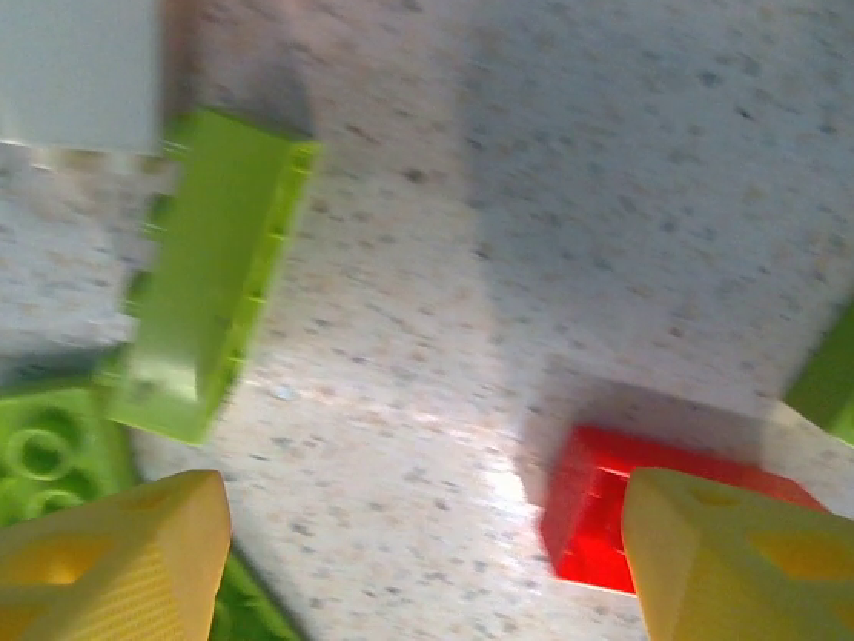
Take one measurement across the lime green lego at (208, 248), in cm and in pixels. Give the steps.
Actual size ≈ 6.2 cm
Opposite edges: (148, 429), (250, 124)
Apparent size = √((250 - 148)² + (429 - 124)²) = 322 px
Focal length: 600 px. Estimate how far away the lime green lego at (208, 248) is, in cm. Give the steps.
Depth = focal length × actual size / apparent size = 600 × 6.2 / 322 = 11.6 cm
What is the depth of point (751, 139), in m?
0.140
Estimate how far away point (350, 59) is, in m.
0.132
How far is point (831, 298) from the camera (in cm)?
15.1
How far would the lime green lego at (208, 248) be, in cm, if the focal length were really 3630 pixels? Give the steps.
Depth = focal length × actual size / apparent size = 3630 × 6.2 / 322 = 69.9 cm
